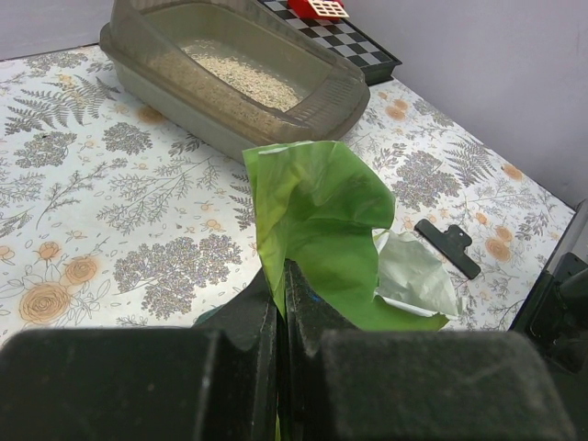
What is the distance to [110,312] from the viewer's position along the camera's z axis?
1.092ft

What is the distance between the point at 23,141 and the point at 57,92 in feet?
0.332

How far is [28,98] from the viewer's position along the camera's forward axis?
46.4cm

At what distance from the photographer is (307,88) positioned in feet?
2.020

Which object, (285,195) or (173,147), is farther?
(173,147)

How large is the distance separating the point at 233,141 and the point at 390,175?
25.2 centimetres

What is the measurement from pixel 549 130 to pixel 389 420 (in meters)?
0.799

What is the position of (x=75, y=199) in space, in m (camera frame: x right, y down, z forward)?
(-0.233, -0.027, 0.394)

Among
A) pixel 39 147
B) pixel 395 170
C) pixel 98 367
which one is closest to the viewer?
pixel 98 367

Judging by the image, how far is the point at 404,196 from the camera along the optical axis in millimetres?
537

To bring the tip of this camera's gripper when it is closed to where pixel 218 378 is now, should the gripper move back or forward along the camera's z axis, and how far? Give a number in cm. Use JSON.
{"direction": "back", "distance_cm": 10.7}

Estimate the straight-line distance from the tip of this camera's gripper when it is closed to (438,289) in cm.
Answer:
12.4

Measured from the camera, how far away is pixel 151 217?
405mm

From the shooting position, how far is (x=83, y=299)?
0.333m

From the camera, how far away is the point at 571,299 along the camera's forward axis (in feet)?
1.509

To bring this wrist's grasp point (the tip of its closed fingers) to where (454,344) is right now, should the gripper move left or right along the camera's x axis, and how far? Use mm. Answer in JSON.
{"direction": "right", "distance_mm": 17}

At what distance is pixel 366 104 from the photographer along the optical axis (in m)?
0.533

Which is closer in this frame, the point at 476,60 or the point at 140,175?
the point at 140,175

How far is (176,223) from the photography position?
40.9cm

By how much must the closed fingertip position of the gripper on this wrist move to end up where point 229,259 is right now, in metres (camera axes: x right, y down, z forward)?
(-0.062, 0.021, 0.249)

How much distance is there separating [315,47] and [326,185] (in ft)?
1.662

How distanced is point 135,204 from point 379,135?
0.411 meters

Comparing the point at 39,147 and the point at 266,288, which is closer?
the point at 266,288

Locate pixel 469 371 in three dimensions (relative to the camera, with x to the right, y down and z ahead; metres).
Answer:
(0.016, 0.013, 0.032)

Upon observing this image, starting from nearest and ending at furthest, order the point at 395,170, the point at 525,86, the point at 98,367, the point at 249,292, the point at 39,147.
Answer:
the point at 98,367
the point at 249,292
the point at 39,147
the point at 395,170
the point at 525,86

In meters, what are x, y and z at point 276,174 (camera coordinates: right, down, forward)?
(-0.003, -0.015, 0.110)

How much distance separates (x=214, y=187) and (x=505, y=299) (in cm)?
40.4
